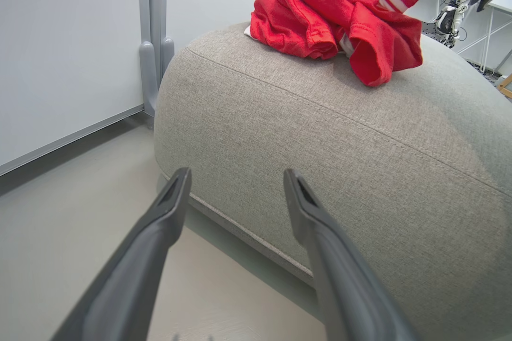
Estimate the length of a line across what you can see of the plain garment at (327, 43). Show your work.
Physical size ≈ 18.1 cm
Edges: (263, 43), (420, 43)
Apparent size = 420 - 263 = 157 px
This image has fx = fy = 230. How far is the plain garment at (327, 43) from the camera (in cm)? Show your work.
Depth = focal length * physical size / apparent size = 230 * 18.1 / 157 = 26.5 cm
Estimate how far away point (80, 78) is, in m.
0.455
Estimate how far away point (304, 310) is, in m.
0.399
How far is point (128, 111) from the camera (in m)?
0.606
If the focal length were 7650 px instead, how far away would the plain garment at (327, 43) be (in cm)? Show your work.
Depth = focal length * physical size / apparent size = 7650 * 18.1 / 157 = 881.9 cm
